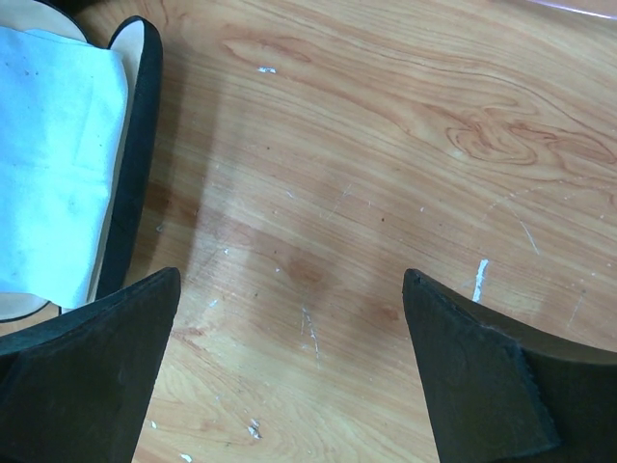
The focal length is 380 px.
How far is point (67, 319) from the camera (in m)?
0.091
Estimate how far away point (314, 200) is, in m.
0.197
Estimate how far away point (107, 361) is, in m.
0.096
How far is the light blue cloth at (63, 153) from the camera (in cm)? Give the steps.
True span ≈ 13.6 cm
Endpoints: (63, 39), (63, 306)
Span in pixels = 306 - 39 = 267 px
Depth = focal length × true span / span in pixels = 380 × 13.6 / 267 = 19.4 cm
